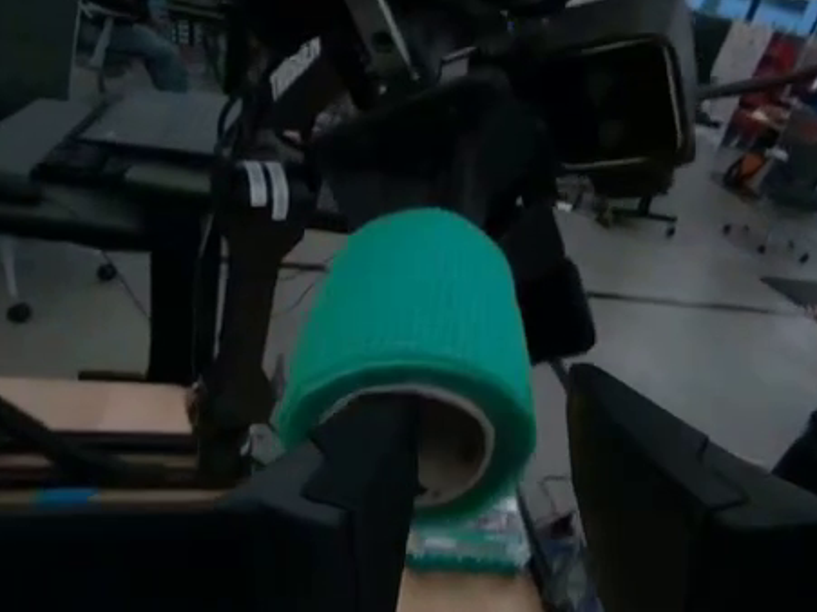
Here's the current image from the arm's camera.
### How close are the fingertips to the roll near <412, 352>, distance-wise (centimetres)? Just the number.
2.3

